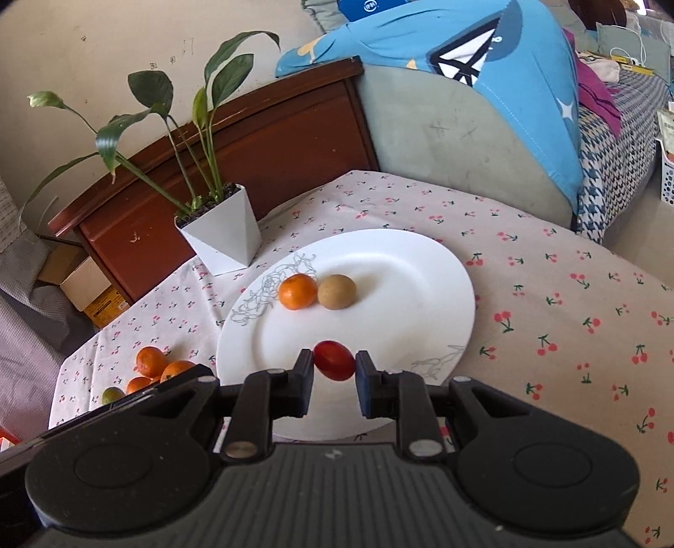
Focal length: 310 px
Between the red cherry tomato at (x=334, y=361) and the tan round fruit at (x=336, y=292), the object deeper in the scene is the tan round fruit.
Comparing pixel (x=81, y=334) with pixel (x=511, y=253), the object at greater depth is pixel (x=81, y=334).
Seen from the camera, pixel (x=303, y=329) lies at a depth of 24.2cm.
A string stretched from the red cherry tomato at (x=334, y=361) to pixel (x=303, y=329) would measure 11.3cm.
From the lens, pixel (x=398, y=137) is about 41.5cm away.
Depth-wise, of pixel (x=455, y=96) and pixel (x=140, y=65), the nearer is pixel (x=455, y=96).
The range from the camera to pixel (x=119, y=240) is 34.7cm.
